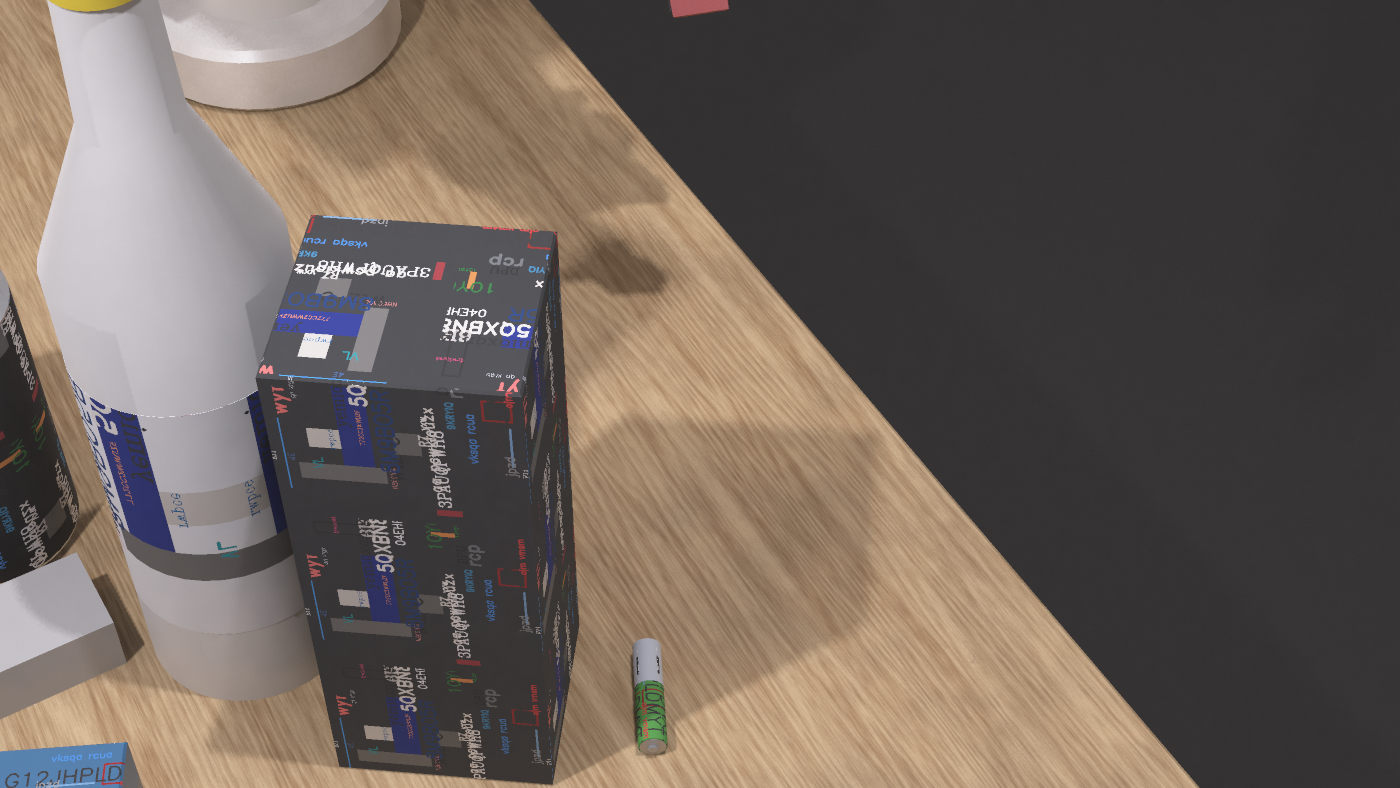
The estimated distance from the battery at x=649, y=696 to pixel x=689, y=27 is 1.66m.
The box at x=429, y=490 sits 0.59m from the camera.
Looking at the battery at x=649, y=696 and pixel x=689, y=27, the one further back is pixel x=689, y=27.
